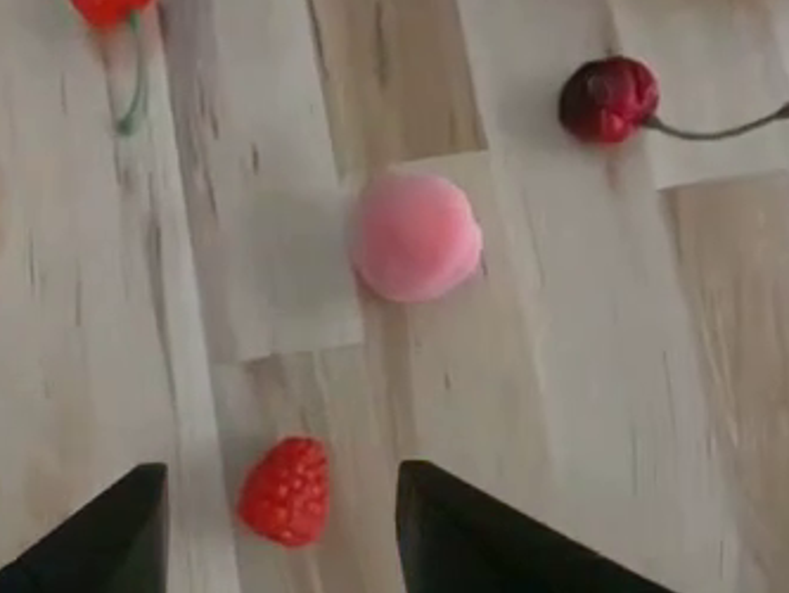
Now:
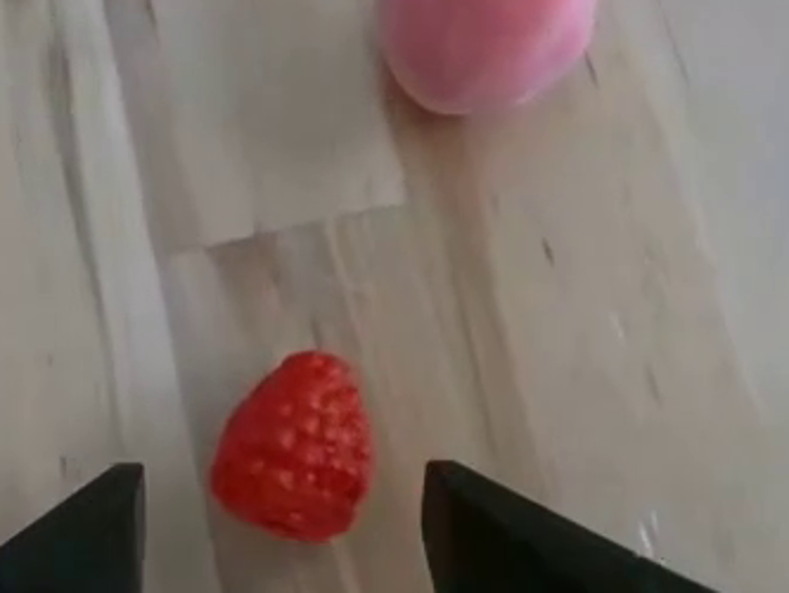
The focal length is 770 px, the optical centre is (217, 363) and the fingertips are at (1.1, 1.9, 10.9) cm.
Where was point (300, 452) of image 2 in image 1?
[290, 498]
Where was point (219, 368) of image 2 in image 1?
[244, 438]
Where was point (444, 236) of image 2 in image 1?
[385, 366]
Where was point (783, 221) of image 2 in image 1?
[589, 375]
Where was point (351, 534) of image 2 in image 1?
[316, 544]
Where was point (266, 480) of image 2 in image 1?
[270, 513]
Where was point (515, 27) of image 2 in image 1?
[427, 266]
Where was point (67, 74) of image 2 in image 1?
[158, 240]
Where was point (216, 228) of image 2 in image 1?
[247, 350]
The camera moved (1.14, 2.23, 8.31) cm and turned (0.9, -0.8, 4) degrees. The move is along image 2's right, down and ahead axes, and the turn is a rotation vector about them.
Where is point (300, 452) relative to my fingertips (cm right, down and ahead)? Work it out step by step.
Match in image 1: (290, 498)
Lens distortion: small
Without the rotation = (290, 498) rotated by (-0.9, 0.8, -4) degrees = (311, 505)
Shift in y = 505 - 452 = 53 px
Pixels from centre = 505 - 363 = 142 px
Depth = (focal length × move down - pixels from centre × move ahead) / shift = (770 × 2.23 - 142 × 8.31) / 53 = (1717.1 - 1180.02) / 53 = 537.08 / 53 = 10.1 cm
Right of the camera = (x - centre x) × depth / focal length = (300 - 217) × 10.1 / 770 = 1.1 cm
Down from the camera = (y - centre y) × depth / focal length = (452 - 363) × 10.1 / 770 = 1.2 cm
Offset = (right, down, depth) - fingertips = (1.1, 1.2, 10.1) - (1.1, 1.9, 10.9) = (0.0, -0.7, -0.8) cm
Would closing now pinch that exact spot? yes
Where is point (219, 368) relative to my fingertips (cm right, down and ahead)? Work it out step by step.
Match in image 1: (244, 438)
Lens distortion: small
Without the rotation = (244, 438) rotated by (-0.9, 0.8, -4) degrees = (260, 448)
Shift in y = 448 - 368 = 80 px
Pixels from centre = 448 - 363 = 85 px
Depth = (focal length × move down - pixels from centre × move ahead) / shift = (770 × 2.23 - 85 × 8.31) / 80 = (1717.1 - 706.35) / 80 = 1010.75 / 80 = 12.6 cm
Right of the camera = (x - centre x) × depth / focal length = (219 - 217) × 12.6 / 770 = 0.0 cm
Down from the camera = (y - centre y) × depth / focal length = (368 - 363) × 12.6 / 770 = 0.1 cm
Offset = (right, down, depth) - fingertips = (0.0, 0.1, 12.6) - (1.1, 1.9, 10.9) = (-1.1, -1.8, 1.7) cm
Would closing now pinch that exact spot? no
